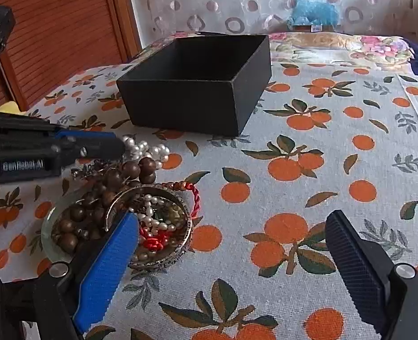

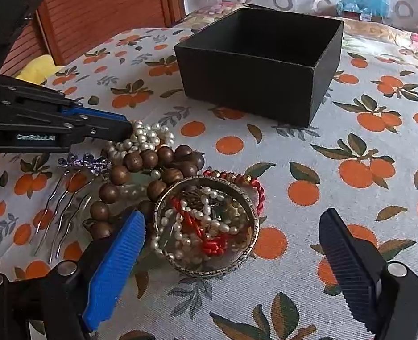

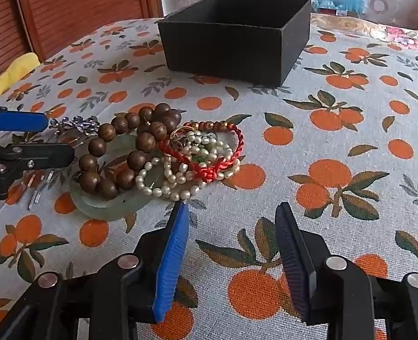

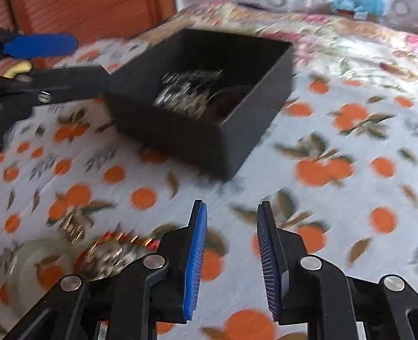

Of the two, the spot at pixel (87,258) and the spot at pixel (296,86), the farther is the spot at pixel (296,86).
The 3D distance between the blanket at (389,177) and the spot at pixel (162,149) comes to 17.9 cm.
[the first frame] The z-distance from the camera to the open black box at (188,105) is 24.2 cm.
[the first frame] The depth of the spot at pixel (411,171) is 17.5 cm.
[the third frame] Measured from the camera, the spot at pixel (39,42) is 78.5 cm away.
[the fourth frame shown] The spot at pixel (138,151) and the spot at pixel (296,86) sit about 16.9 cm from each other.
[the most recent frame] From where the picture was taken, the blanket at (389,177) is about 17.5 cm away.
